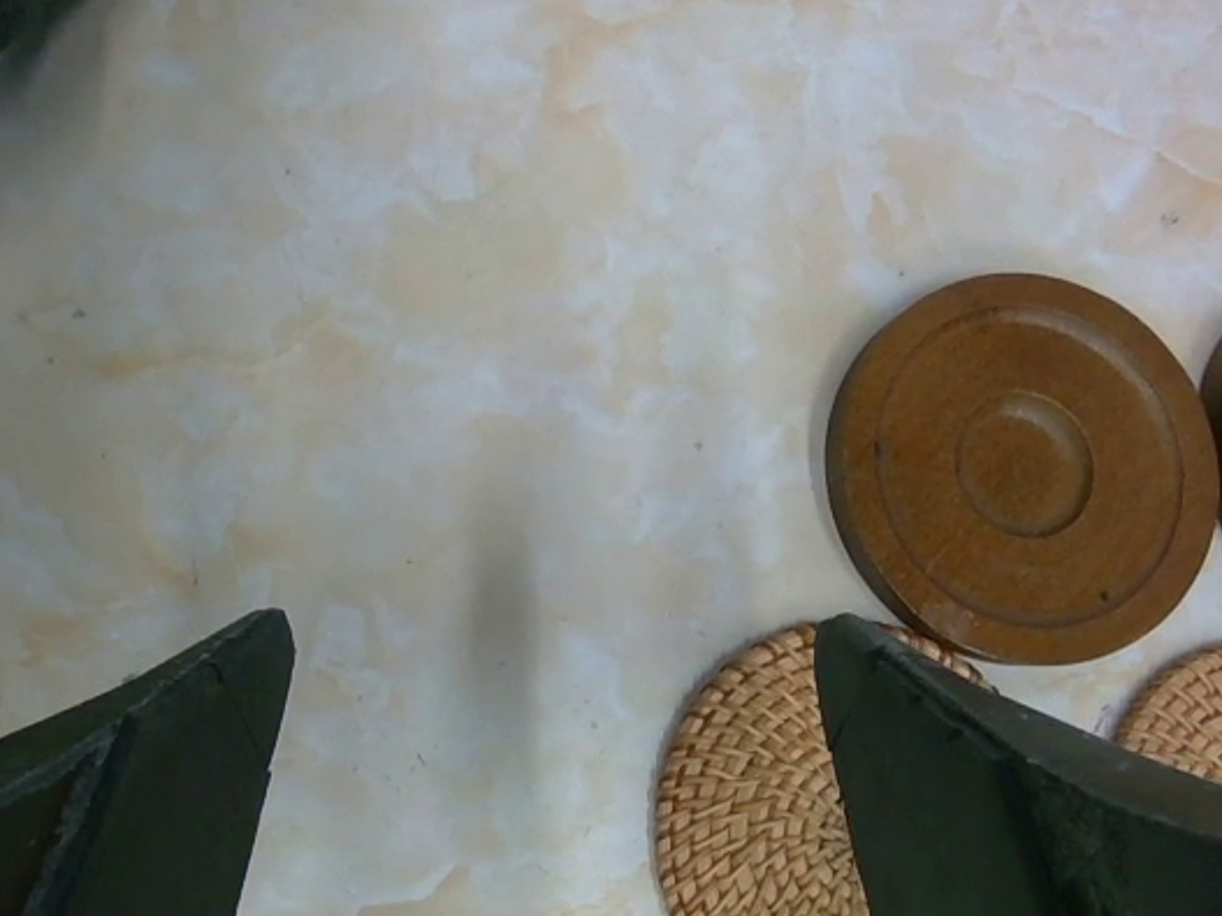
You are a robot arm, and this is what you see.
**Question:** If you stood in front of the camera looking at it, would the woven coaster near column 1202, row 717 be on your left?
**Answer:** Yes.

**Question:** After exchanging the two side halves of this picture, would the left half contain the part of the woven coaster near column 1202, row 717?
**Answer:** Yes.

